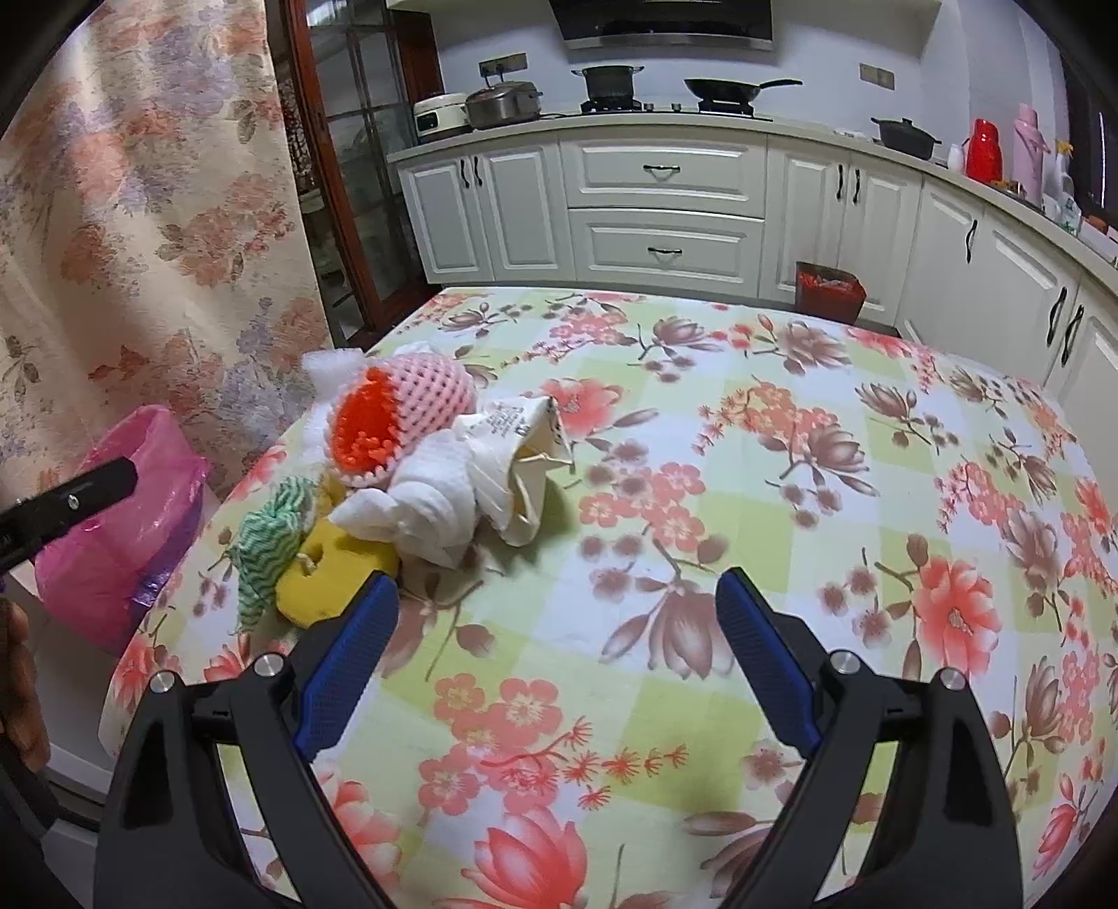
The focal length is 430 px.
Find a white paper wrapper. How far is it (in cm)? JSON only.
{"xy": [518, 440], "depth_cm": 20.8}
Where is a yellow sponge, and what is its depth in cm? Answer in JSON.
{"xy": [332, 566], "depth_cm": 19.7}
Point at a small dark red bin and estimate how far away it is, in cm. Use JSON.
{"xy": [832, 295], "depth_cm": 111.4}
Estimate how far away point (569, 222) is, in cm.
150.1
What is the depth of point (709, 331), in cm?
35.8
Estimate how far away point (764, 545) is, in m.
0.207
